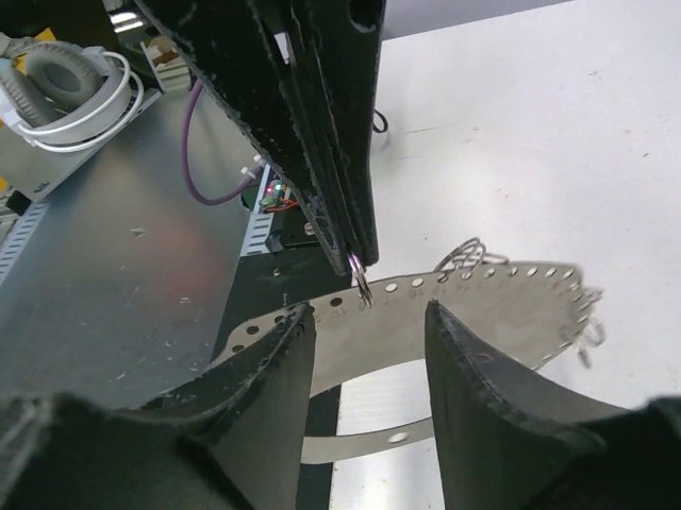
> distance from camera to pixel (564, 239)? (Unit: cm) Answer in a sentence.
Looking through the camera, pixel (564, 239) is about 37.6 centimeters away.
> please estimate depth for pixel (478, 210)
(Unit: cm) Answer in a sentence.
The depth of pixel (478, 210) is 42.2 centimeters.
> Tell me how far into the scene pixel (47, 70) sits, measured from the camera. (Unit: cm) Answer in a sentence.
Pixel (47, 70) has a depth from the camera of 72.9 centimeters.
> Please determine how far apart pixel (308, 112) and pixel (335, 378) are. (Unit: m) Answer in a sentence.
Taking depth into account, pixel (308, 112) and pixel (335, 378) are 0.112 meters apart.
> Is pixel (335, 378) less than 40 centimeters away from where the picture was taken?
Yes
